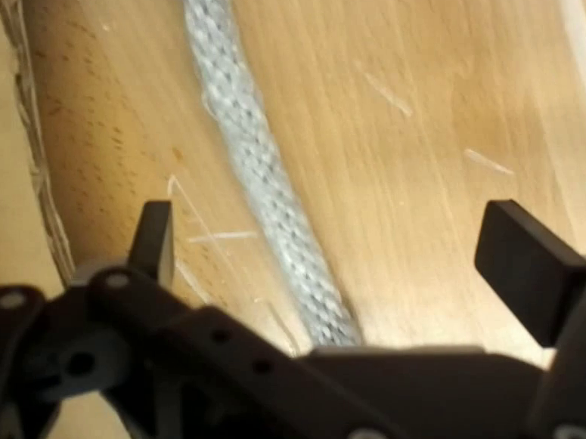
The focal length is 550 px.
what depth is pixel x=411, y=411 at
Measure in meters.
Around 0.085m.
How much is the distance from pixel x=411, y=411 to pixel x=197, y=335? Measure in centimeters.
Estimated: 3.4cm.
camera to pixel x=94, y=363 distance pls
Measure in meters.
About 0.111m.
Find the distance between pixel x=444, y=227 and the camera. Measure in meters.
It's about 0.211m away.
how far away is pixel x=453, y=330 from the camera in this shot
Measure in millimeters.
Roughly 227mm.
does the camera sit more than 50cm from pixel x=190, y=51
No.
